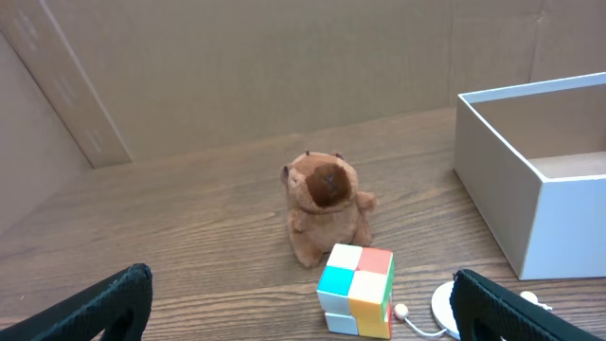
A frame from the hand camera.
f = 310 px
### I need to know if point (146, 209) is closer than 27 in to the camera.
yes

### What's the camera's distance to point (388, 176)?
42.7 cm, roughly.

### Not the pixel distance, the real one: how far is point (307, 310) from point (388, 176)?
The distance is about 22.3 cm.

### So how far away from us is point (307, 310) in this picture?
The camera is 27.5 cm from point (307, 310).

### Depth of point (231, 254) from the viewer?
About 35.6 cm from the camera.

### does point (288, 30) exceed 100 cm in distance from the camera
no

